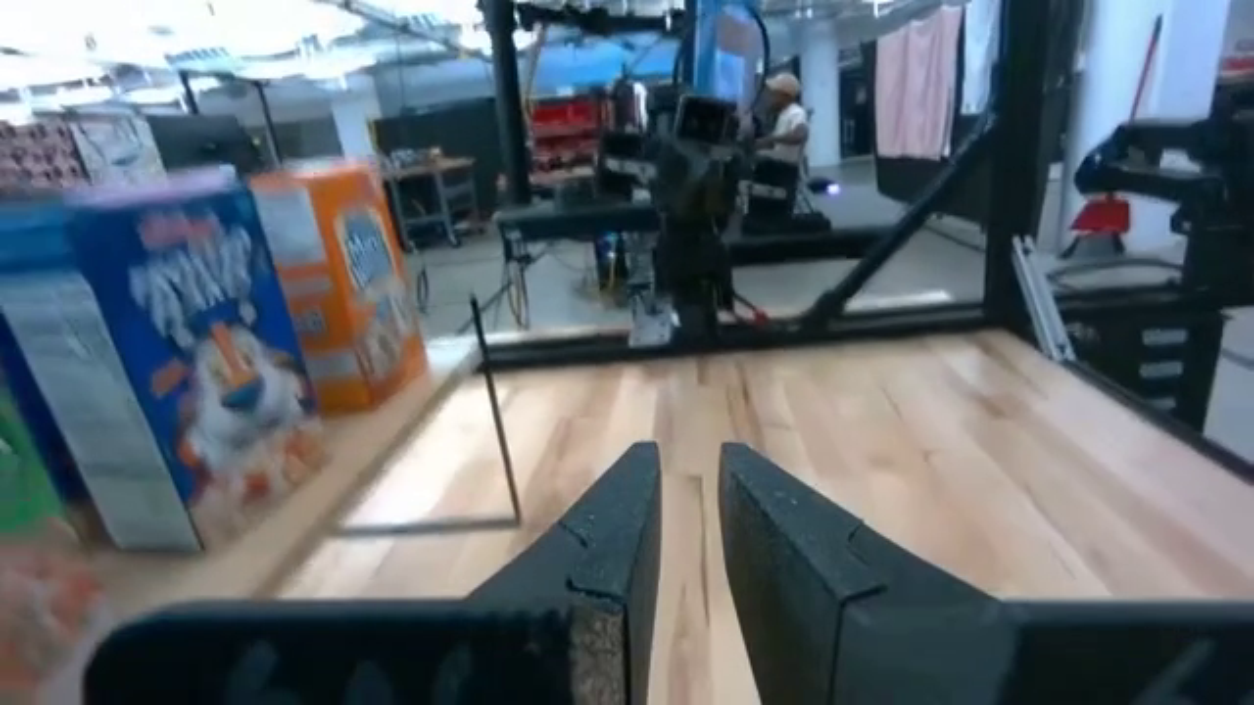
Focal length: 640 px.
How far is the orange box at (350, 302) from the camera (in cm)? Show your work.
Real span ≈ 12.3 cm
Edge pixels: (309, 163), (380, 399)
Apparent span = √((380 − 309)² + (399 − 163)²) = 246 px
Depth = focal length × real span ÷ apparent span = 640 × 12.3 ÷ 246 = 32.0 cm
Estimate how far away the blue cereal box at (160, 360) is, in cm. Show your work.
Real span ≈ 12.1 cm
Edge pixels: (105, 190), (219, 540)
Apparent span = √((219 − 105)² + (540 − 190)²) = 368 px
Depth = focal length × real span ÷ apparent span = 640 × 12.1 ÷ 368 = 21.0 cm
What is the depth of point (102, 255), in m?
0.188
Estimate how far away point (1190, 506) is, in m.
0.405
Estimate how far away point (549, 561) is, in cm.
6.5
